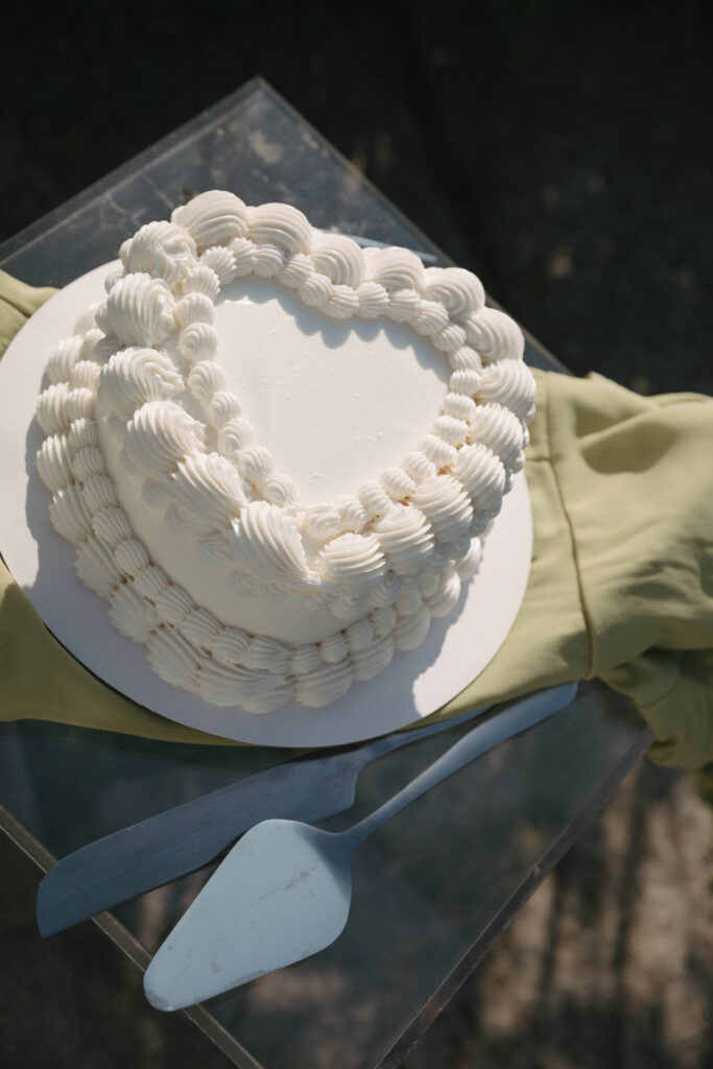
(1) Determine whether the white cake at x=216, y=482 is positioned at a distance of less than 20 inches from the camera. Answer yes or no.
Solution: No
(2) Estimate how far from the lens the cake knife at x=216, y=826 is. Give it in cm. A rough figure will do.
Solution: About 77 centimeters.
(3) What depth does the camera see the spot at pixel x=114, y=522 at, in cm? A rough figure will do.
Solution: Depth: 73 centimeters.
